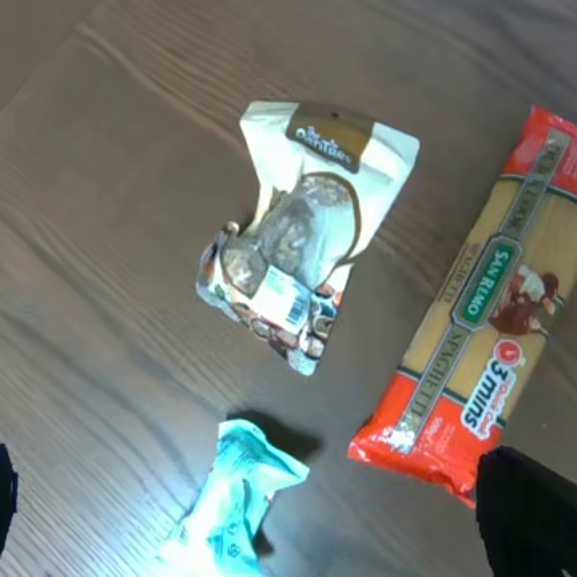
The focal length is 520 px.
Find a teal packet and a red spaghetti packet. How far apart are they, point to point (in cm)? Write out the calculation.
Teal packet: pixel (205, 550), depth ≈ 37.4 cm
Red spaghetti packet: pixel (435, 427), depth ≈ 37.9 cm
Gap in the image plane ≈ 18.9 cm
Depth gap = 37.9 − 37.4 = 0.5 cm
Distance = √(gap in the image plane² + depth gap²) = √(18.9² + 0.5²) = 18.9 cm
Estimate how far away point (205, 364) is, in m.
0.445
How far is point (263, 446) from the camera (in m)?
0.394
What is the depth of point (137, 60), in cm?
52.1
